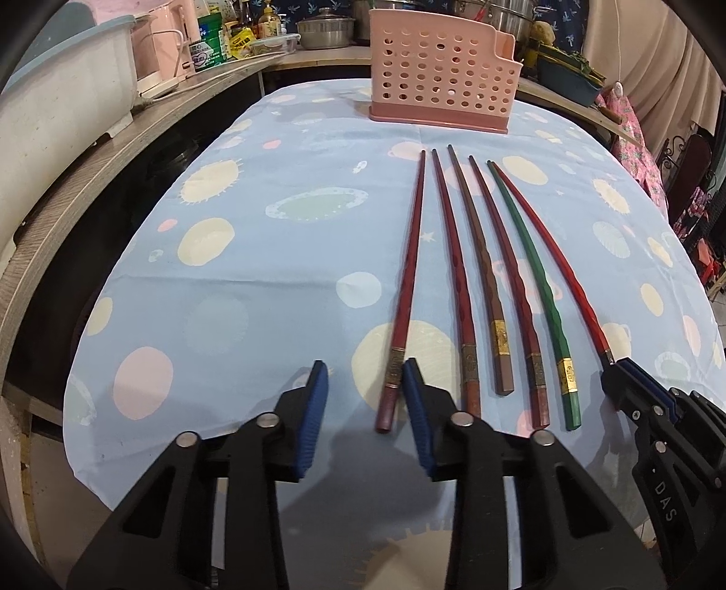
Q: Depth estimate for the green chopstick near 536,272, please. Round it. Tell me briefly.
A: Estimated at 16 centimetres.
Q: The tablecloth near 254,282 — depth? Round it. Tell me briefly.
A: 16 centimetres, roughly.
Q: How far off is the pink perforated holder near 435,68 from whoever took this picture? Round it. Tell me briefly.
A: Somewhere near 23 centimetres.
